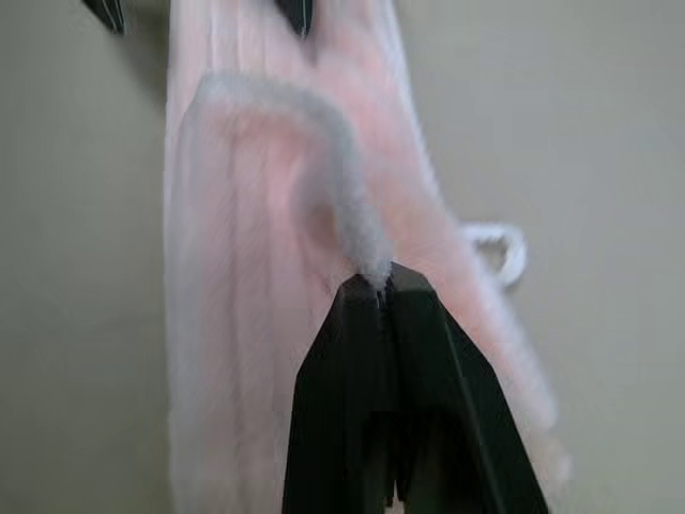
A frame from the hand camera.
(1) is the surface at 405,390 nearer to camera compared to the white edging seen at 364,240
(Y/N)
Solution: Y
